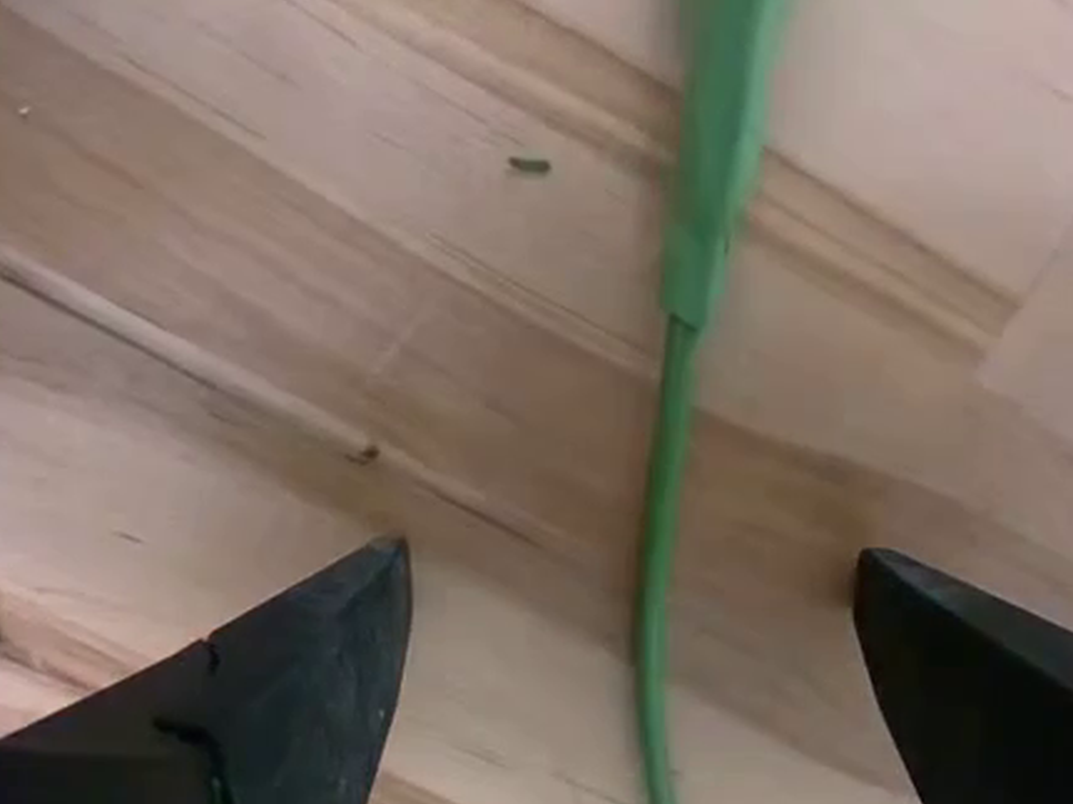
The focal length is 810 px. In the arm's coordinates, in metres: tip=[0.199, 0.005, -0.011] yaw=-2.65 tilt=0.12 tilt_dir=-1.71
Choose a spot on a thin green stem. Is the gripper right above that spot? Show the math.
Thin green stem: at (663, 491)
Spot straight below the gripper: (643, 580)
Gap right in the picture ≈ 0.002 m
Gap up in the picture ≈ 0.012 m
Picture right, in the arm's axes = (cos(yaw), sin(yaw)) = (cos(-2.65), sin(-2.65)) = (-0.882, -0.472)
Picture up, in the arm's axes = (-sin(yaw), cos(yaw)) = (0.472, -0.882)
Move = gap right × picture right + gap up × picture up = 0.002 × (-0.882, -0.472) + 0.012 × (0.472, -0.882) = (0.004, -0.012) m
Target = tip + move = (0.199, 0.005) + (0.004, -0.012) = (0.203, -0.007) m
Distance to move = √(0.004² + (-0.012)²) = 0.013 m
Lined up (within 0.02 m)? 0.013 < 0.02, so yes
